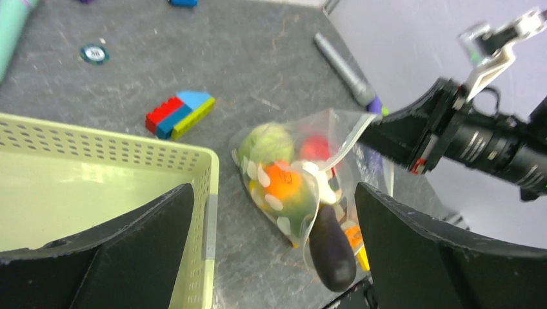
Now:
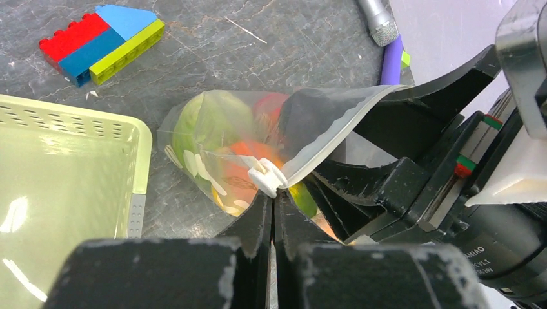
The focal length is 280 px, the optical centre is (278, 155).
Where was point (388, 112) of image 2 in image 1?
moved
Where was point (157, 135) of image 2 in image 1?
hidden
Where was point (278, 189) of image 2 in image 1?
moved
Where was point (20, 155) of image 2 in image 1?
[131, 184]
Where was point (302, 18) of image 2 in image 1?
[303, 92]
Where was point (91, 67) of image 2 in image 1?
[175, 127]
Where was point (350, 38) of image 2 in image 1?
[340, 102]
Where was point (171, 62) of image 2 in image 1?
[219, 124]
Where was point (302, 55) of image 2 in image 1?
[306, 115]
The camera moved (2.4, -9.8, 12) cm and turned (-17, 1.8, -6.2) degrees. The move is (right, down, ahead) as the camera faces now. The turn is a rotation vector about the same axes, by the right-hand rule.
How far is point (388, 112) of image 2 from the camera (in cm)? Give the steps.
Match in image 1: it moved, so can't triangulate
Estimated depth ≈ 17.9 cm
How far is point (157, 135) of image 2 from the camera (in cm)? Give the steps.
Match in image 1: hidden, so can't triangulate
Estimated depth ≈ 32.6 cm
